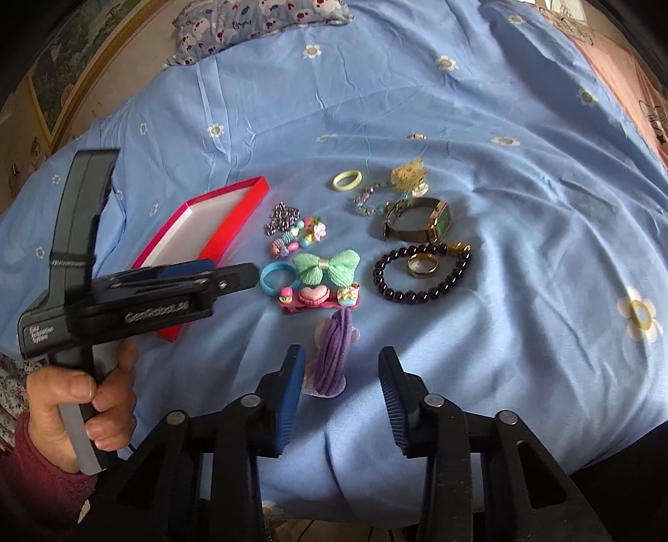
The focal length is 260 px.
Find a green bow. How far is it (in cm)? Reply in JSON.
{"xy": [342, 266], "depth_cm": 17.2}
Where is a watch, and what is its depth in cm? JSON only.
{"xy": [439, 221], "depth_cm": 18.4}
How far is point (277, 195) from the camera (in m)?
0.359
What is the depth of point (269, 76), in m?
0.472
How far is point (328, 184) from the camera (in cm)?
31.7
